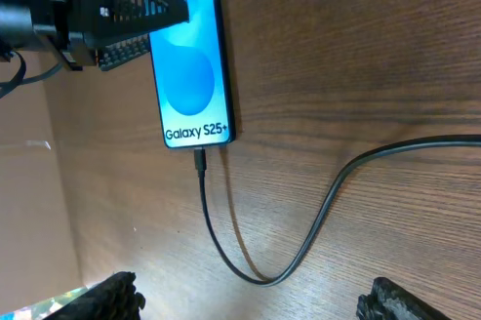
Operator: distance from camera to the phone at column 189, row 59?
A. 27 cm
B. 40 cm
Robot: A.
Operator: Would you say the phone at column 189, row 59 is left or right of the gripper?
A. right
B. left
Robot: B.
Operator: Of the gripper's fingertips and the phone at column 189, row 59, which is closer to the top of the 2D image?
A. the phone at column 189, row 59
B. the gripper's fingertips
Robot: A.
